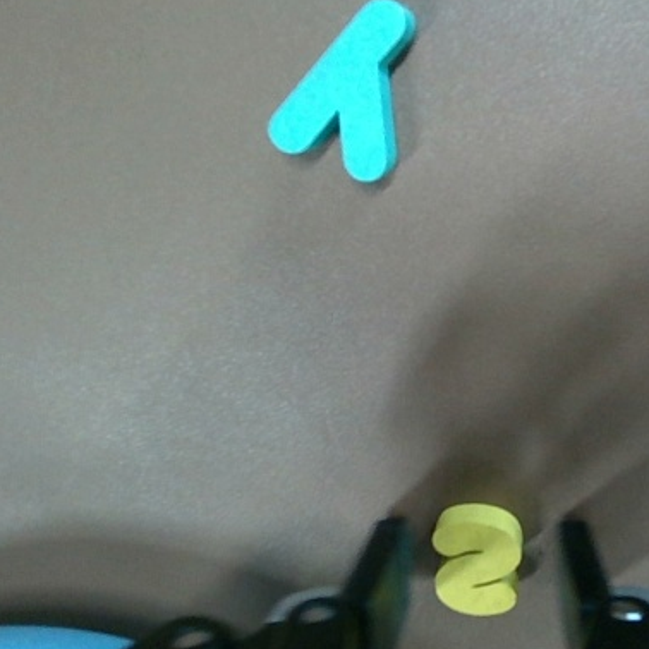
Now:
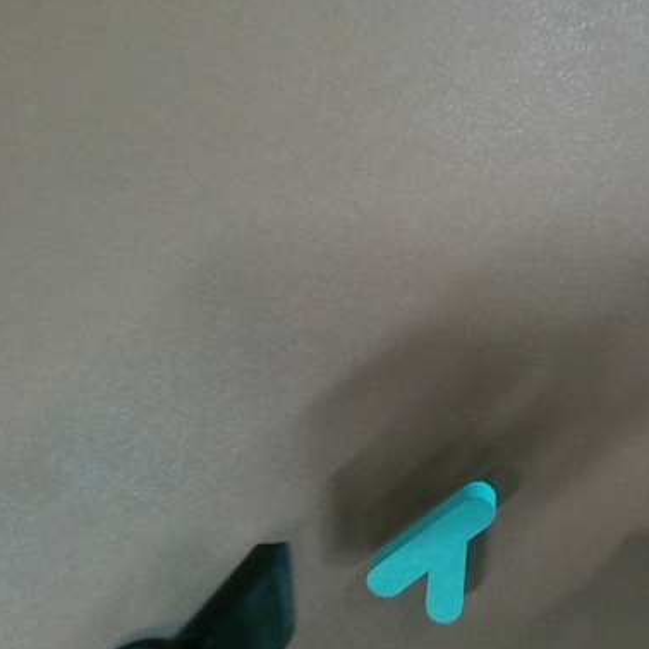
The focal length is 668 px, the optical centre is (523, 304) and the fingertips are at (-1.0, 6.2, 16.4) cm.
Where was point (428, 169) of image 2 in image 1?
out of view
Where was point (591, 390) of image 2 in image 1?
out of view
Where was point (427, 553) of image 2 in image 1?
[333, 86]
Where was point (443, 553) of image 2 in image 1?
[352, 86]
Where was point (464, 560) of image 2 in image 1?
[378, 93]
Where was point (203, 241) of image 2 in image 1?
out of view
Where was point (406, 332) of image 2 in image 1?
out of view
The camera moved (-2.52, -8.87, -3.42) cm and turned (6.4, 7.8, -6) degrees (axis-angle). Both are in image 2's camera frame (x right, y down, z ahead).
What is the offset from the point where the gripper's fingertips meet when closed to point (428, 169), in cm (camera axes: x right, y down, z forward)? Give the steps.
Match in image 1: out of view, so can't triangulate
Depth by eye ≈ 14.8 cm
Right of the camera = (x − centre x) × depth / focal length = (428 − 523) × 14.8 / 668 = -2.1 cm
Down from the camera = (y − centre y) × depth / focal length = (169 − 304) × 14.8 / 668 = -3.0 cm
From the fingertips = (right, down, depth) − fingertips = (-2.1, -3.0, 14.8) − (-1.0, 6.2, 16.4) = (-1.1, -9.2, -1.6) cm
Between the fingers? no
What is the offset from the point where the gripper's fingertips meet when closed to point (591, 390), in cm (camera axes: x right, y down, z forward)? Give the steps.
Match in image 1: out of view, so can't triangulate
Depth by eye ≈ 15.7 cm
Right of the camera = (x − centre x) × depth / focal length = (591 − 523) × 15.7 / 668 = 1.6 cm
Down from the camera = (y − centre y) × depth / focal length = (390 − 304) × 15.7 / 668 = 2.0 cm
From the fingertips = (right, down, depth) − fingertips = (1.6, 2.0, 15.7) − (-1.0, 6.2, 16.4) = (2.6, -4.2, -0.7) cm
Between the fingers? no
